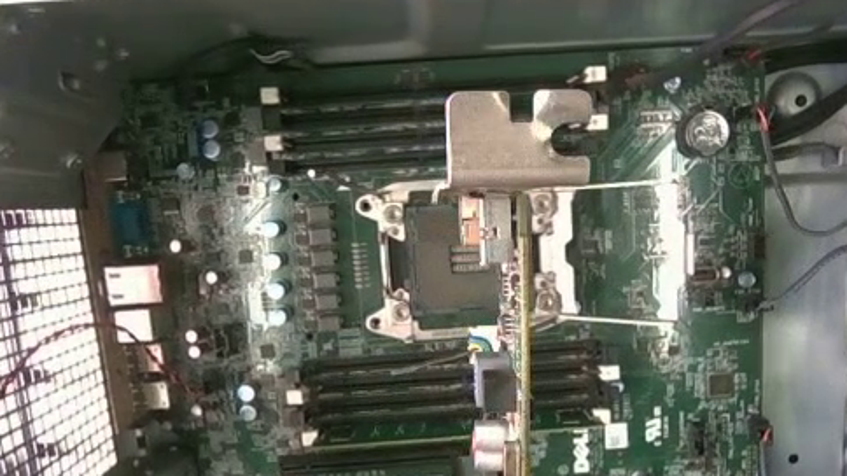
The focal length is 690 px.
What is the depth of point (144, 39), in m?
0.25
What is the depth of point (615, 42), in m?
0.31
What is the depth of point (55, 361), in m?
0.26
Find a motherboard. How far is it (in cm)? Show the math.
Pixel: (333, 331)
Edges: (156, 333), (758, 324)
Size in pixels = sqrt((758 - 156)^2 + (333 - 324)^2) = 602 px
Physical size ≈ 29.0 cm
Depth = focal length * physical size / size in pixels = 690 * 29.0 / 602 = 33.2 cm
